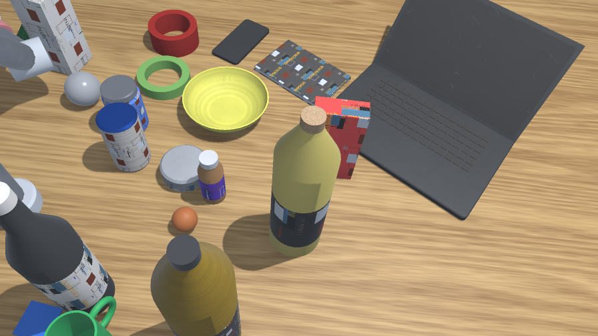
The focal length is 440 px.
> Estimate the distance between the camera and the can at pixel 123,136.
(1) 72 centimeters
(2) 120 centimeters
(1)
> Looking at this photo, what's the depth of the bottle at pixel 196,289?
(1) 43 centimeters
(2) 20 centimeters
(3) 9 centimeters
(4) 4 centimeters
(1)
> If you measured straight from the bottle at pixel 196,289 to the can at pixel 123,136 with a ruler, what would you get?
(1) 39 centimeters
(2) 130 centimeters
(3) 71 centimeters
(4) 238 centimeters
(1)
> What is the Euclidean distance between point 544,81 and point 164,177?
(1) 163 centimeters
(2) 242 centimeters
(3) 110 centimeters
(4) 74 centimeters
(4)
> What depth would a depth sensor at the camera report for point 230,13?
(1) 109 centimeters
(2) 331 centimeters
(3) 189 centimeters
(1)
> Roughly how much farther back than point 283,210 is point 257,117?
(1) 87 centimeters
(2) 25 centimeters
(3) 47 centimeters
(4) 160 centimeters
(2)
